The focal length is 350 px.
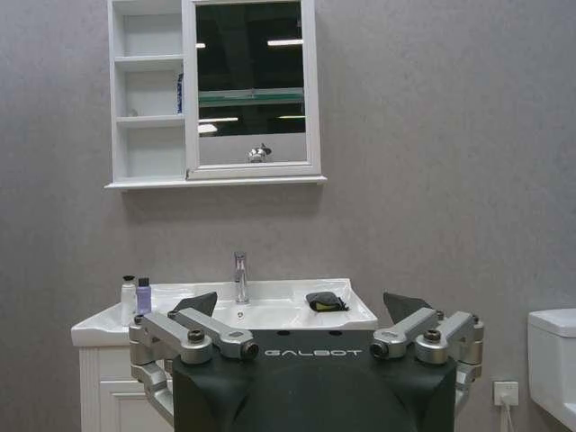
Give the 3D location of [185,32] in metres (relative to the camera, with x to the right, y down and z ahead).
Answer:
(-0.342, -0.656, 1.225)

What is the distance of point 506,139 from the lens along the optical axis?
130.4 centimetres

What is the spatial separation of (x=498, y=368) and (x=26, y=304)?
182.8 centimetres

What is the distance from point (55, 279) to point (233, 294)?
70.3 cm

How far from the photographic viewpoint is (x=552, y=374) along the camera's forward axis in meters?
1.180

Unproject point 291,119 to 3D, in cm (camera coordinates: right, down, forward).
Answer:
(2.9, -35.3, 124.2)

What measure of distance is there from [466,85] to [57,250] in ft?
5.543

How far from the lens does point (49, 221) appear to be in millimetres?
1350

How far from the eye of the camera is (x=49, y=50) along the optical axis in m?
1.352

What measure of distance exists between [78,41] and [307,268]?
1.246m

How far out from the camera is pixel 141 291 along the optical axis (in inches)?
44.35

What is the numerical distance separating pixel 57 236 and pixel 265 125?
2.991 feet

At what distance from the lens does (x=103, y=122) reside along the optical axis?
4.412ft

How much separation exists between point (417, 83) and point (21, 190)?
1579 millimetres

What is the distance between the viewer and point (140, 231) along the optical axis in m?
1.340

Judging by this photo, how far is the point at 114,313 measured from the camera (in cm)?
105.5

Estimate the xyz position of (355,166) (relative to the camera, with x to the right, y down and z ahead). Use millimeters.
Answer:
(272, -199, 1319)

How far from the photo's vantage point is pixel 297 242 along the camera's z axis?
1.328 metres
